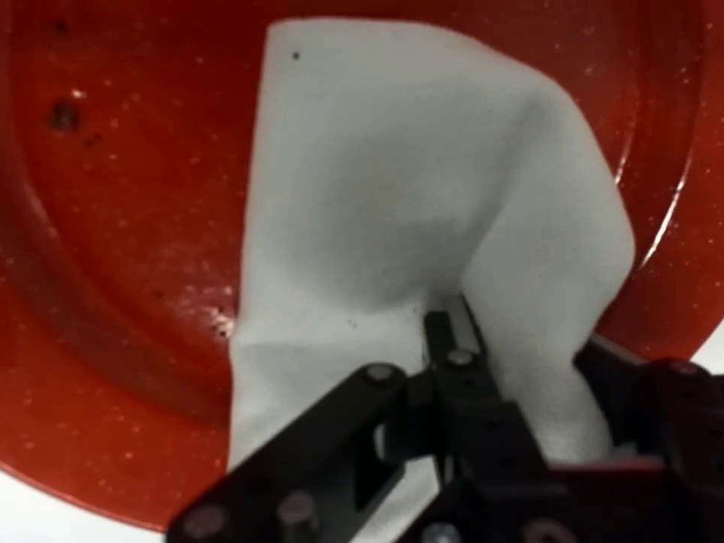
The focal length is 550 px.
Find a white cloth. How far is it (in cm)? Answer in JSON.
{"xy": [431, 185], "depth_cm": 15.5}
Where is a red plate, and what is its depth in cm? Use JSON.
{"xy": [80, 221], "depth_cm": 14.8}
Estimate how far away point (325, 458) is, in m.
0.094
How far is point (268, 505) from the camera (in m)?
0.083
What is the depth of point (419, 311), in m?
0.164
